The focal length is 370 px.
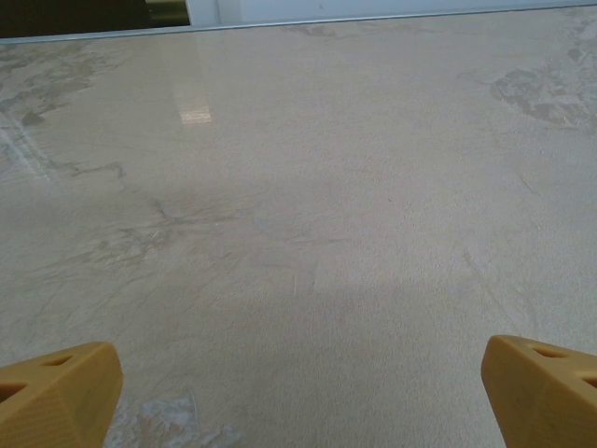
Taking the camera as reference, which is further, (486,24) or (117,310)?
(486,24)

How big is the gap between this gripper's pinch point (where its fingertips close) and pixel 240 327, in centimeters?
8.2

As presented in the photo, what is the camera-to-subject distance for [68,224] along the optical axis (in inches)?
8.28

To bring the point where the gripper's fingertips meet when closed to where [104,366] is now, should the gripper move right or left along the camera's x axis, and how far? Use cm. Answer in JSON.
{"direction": "left", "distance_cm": 4.7}

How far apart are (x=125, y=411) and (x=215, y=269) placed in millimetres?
73

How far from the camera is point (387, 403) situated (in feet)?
0.49

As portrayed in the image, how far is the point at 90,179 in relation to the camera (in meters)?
0.23

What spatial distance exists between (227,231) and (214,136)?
86mm

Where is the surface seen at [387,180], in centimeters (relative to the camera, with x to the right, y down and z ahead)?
(5.8, -2.6, 22.8)

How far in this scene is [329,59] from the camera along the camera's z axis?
12.78 inches

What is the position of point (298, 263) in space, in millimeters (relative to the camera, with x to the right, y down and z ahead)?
(2, 22, 191)

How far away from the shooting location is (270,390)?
152mm

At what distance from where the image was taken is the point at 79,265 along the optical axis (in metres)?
0.19

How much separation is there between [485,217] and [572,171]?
78mm

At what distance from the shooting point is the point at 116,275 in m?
0.19

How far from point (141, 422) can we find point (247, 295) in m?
0.07

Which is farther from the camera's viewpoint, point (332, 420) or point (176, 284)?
point (176, 284)

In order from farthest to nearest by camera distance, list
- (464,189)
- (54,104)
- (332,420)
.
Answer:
(54,104), (464,189), (332,420)

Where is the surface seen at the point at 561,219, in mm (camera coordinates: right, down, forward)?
(153, -1, 206)

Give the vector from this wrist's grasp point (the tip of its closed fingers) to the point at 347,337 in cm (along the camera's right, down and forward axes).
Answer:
(2.3, 1.9, 7.2)

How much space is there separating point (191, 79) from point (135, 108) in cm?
5.5

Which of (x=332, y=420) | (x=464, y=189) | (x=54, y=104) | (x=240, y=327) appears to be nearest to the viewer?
(x=332, y=420)

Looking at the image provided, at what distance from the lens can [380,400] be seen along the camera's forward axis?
14.9 centimetres

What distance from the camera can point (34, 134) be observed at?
264 mm

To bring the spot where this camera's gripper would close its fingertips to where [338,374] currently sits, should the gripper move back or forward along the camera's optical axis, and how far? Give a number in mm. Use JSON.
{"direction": "forward", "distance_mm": 62}

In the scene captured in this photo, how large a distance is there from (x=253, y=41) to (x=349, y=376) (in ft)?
1.03
